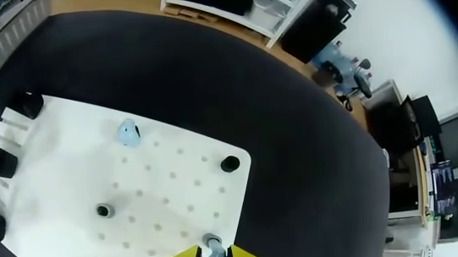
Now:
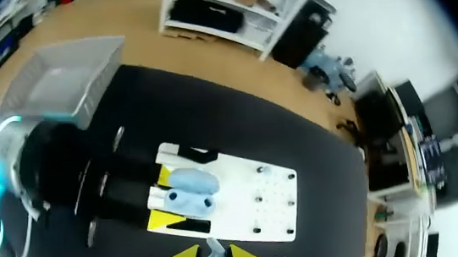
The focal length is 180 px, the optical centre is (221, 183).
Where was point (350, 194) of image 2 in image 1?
[366, 222]
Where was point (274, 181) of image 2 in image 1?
[167, 170]
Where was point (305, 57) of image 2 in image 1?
[318, 51]
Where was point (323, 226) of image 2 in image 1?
out of view
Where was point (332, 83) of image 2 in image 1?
[345, 85]
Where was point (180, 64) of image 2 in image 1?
hidden
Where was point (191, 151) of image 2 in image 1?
[19, 100]
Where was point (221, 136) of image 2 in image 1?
[89, 73]
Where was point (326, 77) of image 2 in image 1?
[340, 76]
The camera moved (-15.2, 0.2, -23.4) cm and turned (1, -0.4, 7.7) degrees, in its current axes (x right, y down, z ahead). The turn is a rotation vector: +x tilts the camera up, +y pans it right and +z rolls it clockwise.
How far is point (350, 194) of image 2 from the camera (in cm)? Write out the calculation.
Match in image 1: (366, 222)
Lens distortion: too large to triangulate
Estimated depth ≈ 45.4 cm
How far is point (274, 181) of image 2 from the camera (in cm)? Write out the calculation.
Match in image 1: (167, 170)
Lens distortion: small
With the camera's turn undone = (167, 170) rotated by (-1, 0.4, -7.7) degrees = (167, 180)
Shift in x = 167 - 274 = -107 px
Pixels from centre = 167 - 221 = -54 px
Depth = (focal length · move right - pixels from centre · move ahead) / shift = (180 · (-15.2) - (-54) · (-23.4)) / (-107) = (-2736 - 1263.6) / (-107) = -3999.6 / (-107) = 37.4 cm
